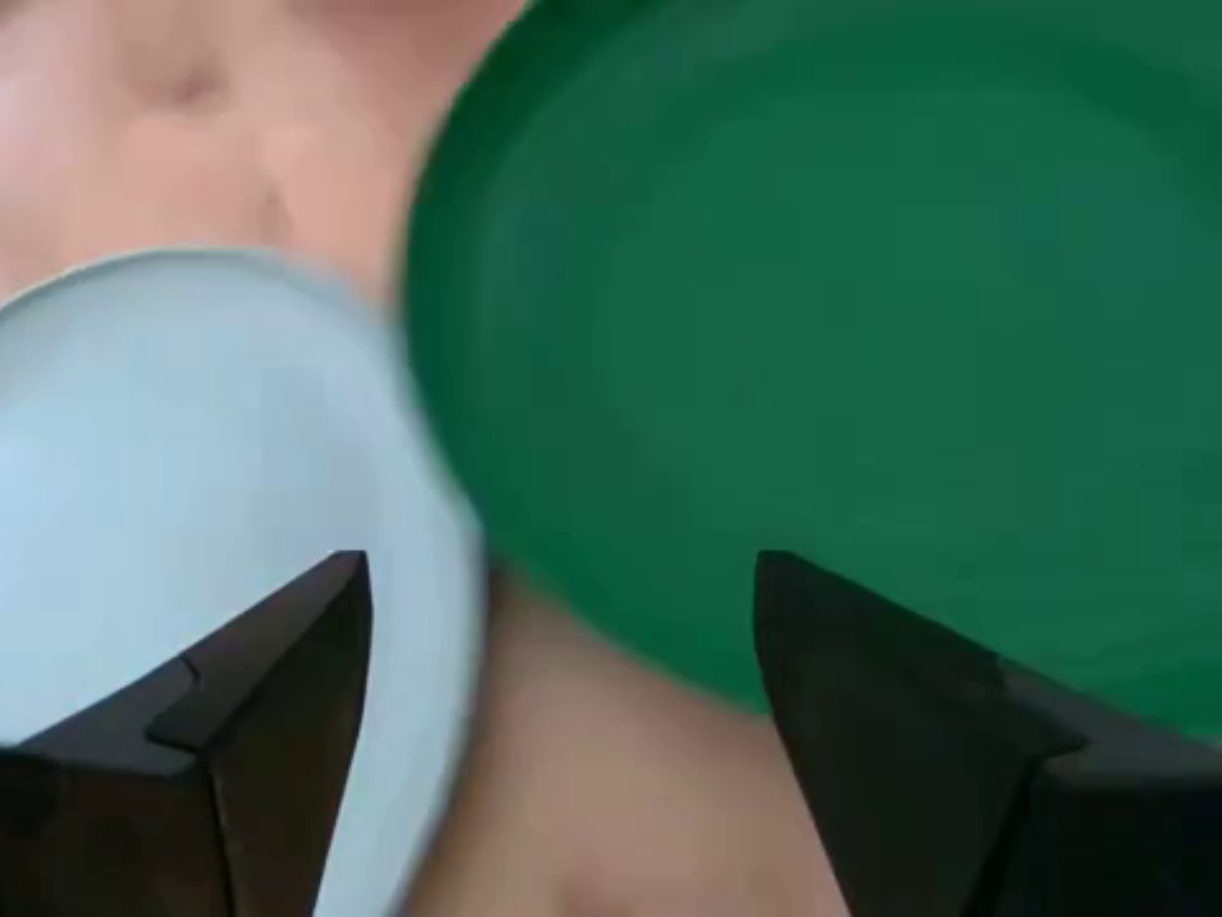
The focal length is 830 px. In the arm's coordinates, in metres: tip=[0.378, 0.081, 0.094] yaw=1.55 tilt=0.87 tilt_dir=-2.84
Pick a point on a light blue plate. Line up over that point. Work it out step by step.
Light blue plate: at (82, 533)
Going straight down, the gripper lands at: (684, 719)
Error right in the picture ≈ -0.188 m
Error up in the picture ≈ 0.066 m
Picture right, in the arm's axes = (cos(yaw), sin(yaw)) = (cos(1.55), sin(1.55)) = (0.021, 1.000)
Picture up, in the arm's axes = (-sin(yaw), cos(yaw)) = (-1.000, 0.021)
Move = error right × picture right + error up × picture up = -0.188 × (0.021, 1.000) + 0.066 × (-1.000, 0.021) = (-0.070, -0.187) m
New position = tip + move = (0.378, 0.081) + (-0.070, -0.187) = (0.308, -0.106) m
Length of the move = √((-0.070)² + (-0.187)²) = 0.200 m
Lined up already (within 0.02 m)? 0.200 ≥ 0.02, so no
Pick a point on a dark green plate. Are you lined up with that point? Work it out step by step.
Dark green plate: at (871, 304)
Going straight down, the gripper lands at: (684, 719)
Error right in the picture ≈ 0.059 m
Error up in the picture ≈ 0.099 m
Picture right, in the arm's axes = (cos(yaw), sin(yaw)) = (cos(1.55), sin(1.55)) = (0.021, 1.000)
Picture up, in the arm's axes = (-sin(yaw), cos(yaw)) = (-1.000, 0.021)
Move = error right × picture right + error up × picture up = 0.059 × (0.021, 1.000) + 0.099 × (-1.000, 0.021) = (-0.098, 0.061) m
New position = tip + move = (0.378, 0.081) + (-0.098, 0.061) = (0.280, 0.142) m
Length of the move = √((-0.098)² + 0.061²) = 0.115 m
Lined up (within 0.02 m)? 0.115 ≥ 0.02, so no
